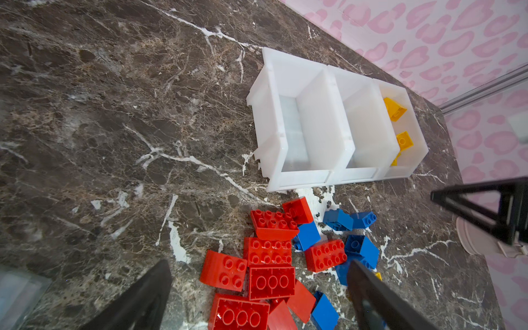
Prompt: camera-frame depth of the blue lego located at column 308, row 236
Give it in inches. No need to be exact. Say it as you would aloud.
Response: eleven inches

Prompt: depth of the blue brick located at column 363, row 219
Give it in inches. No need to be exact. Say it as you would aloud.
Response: twelve inches

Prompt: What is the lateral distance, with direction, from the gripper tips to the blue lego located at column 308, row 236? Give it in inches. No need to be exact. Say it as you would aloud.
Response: right: three inches

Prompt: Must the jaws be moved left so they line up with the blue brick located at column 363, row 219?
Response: no

